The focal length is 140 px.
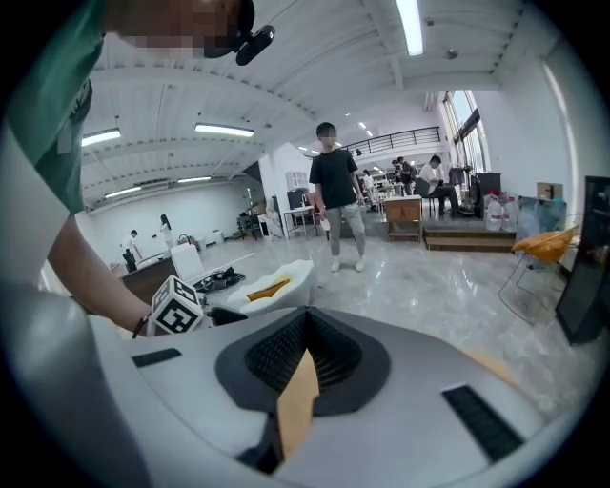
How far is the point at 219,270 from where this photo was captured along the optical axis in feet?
9.004

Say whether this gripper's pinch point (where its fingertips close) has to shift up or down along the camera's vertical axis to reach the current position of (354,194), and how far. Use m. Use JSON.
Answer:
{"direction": "up", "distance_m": 0.518}

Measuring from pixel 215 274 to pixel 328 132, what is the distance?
2638 millimetres

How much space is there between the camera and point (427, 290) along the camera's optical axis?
3.685 ft

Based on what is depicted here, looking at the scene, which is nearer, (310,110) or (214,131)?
(214,131)

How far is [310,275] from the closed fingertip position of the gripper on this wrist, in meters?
1.110

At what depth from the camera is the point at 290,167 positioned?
510.1cm

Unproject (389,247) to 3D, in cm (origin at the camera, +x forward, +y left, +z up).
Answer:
(229.8, -143.6, -21.5)

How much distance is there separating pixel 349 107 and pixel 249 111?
7.031 feet

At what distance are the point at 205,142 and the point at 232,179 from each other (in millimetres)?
3479

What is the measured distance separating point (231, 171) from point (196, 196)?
1894mm

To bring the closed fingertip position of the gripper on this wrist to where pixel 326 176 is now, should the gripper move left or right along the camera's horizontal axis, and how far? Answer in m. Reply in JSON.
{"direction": "right", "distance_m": 0.223}

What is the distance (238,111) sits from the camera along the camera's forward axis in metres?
2.152

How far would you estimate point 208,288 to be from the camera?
1.863 meters

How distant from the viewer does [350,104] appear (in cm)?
240.1

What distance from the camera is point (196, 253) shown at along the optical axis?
2890 millimetres

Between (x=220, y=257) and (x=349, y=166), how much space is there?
3.854 m

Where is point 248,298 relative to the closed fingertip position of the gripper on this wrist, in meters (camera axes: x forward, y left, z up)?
(1.086, 0.535, -0.533)

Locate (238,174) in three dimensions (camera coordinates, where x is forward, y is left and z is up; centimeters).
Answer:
(635.1, 338.1, 296.9)

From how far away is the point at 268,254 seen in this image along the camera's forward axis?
10.449 feet

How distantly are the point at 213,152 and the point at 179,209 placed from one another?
10.216 ft

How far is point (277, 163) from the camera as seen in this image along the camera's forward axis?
438.0cm

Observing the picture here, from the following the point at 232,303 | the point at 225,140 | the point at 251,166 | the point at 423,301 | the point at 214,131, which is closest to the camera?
the point at 423,301

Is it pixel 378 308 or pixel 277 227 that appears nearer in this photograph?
pixel 378 308

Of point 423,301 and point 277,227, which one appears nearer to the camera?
point 423,301

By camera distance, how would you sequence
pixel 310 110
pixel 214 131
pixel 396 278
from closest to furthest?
1. pixel 396 278
2. pixel 214 131
3. pixel 310 110

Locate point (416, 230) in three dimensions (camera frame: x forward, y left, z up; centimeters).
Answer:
(241.4, -213.6, 9.5)
